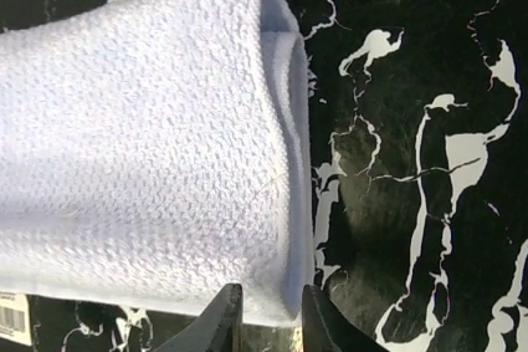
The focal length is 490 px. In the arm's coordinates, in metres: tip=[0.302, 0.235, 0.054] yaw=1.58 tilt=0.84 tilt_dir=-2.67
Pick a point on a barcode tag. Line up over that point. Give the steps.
Barcode tag: at (11, 306)
Going straight down, the gripper lands at: (289, 288)
Error right in the image ≈ -0.186 m
Error up in the image ≈ -0.037 m
Image right, in the arm's axes = (cos(yaw), sin(yaw)) = (cos(1.58), sin(1.58)) = (-0.009, 1.000)
Image up, in the arm's axes = (-sin(yaw), cos(yaw)) = (-1.000, -0.009)
Move = error right * image right + error up * image up = -0.186 * (-0.009, 1.000) + (-0.037) * (-1.000, -0.009) = (0.039, -0.186) m
Goal = tip + move = (0.302, 0.235) + (0.039, -0.186) = (0.341, 0.049) m
Distance to move = sqrt(0.039^2 + (-0.186)^2) = 0.190 m
Lined up already (within 0.02 m)? 0.190 >= 0.02, so no
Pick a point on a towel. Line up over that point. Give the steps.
Towel: at (111, 154)
Going straight down, the gripper lands at: (289, 288)
Error right in the image ≈ -0.082 m
Error up in the image ≈ 0.045 m
Image right, in the arm's axes = (cos(yaw), sin(yaw)) = (cos(1.58), sin(1.58)) = (-0.009, 1.000)
Image up, in the arm's axes = (-sin(yaw), cos(yaw)) = (-1.000, -0.009)
Move = error right * image right + error up * image up = -0.082 * (-0.009, 1.000) + 0.045 * (-1.000, -0.009) = (-0.044, -0.082) m
Goal = tip + move = (0.302, 0.235) + (-0.044, -0.082) = (0.258, 0.153) m
Distance to move = sqrt((-0.044)^2 + (-0.082)^2) = 0.093 m
Lined up already (within 0.02 m)? 0.093 >= 0.02, so no
